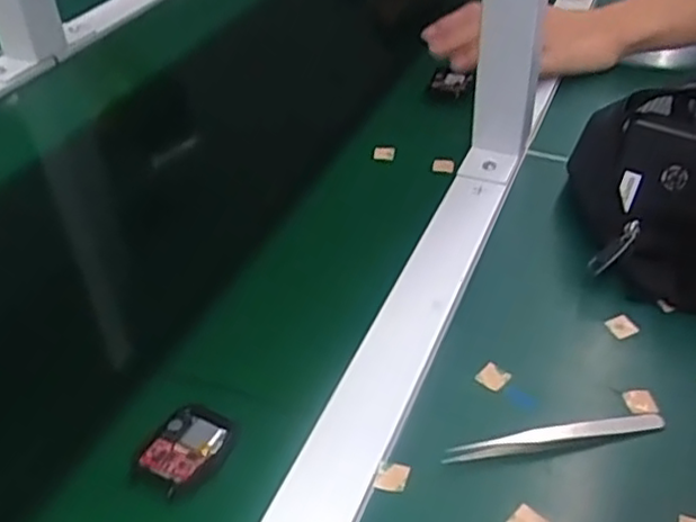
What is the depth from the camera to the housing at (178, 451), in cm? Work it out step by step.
Opposite edges: (231, 424), (166, 496)
Actual size parallel to the image plane ≈ 4.8 cm
Size in the image = √((231 − 166)² + (496 − 424)²) = 97 px
Focal length ≈ 760 px
Distance = focal length × actual size / size in the image = 760 × 4.8 / 97 = 37.6 cm
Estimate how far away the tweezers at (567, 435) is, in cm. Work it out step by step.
Opposite edges: (443, 459), (664, 418)
Actual size parallel to the image plane ≈ 11.4 cm
Size in the image = √((664 − 443)² + (459 − 418)²) = 225 px
Distance = focal length × actual size / size in the image = 760 × 11.4 / 225 = 38.5 cm
